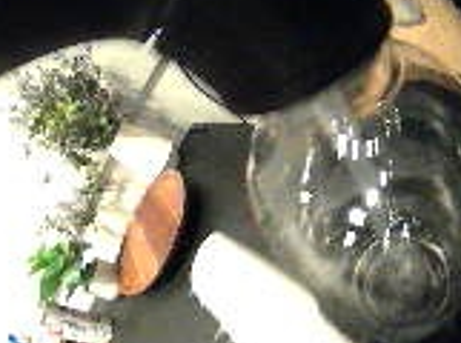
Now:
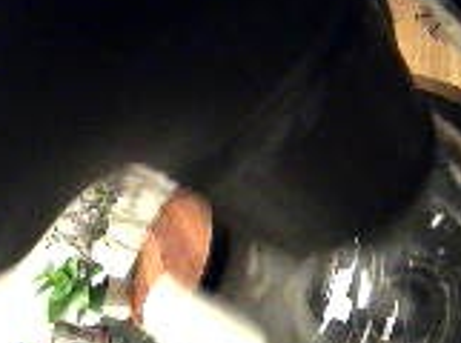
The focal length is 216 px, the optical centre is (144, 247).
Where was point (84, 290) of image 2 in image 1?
[75, 265]
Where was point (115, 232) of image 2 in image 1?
[103, 220]
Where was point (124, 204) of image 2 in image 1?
[111, 198]
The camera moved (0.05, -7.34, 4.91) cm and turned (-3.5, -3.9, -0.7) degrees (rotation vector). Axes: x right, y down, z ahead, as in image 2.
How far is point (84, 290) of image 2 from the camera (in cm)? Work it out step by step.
Match in image 1: (75, 265)
Lens distortion: small
With the camera's turn undone = (75, 265) rotated by (3.5, 3.9, 0.7) degrees = (91, 251)
Shift in y = 251 - 290 = -39 px
Pixels from centre = 251 - 247 = 4 px
Depth = (focal length * move down - pixels from centre * move ahead) / shift = (216 * (-7.34) - 4 * 4.91) / (-39) = (-1585.44 - 19.64) / (-39) = -1605.08 / (-39) = 41.2 cm
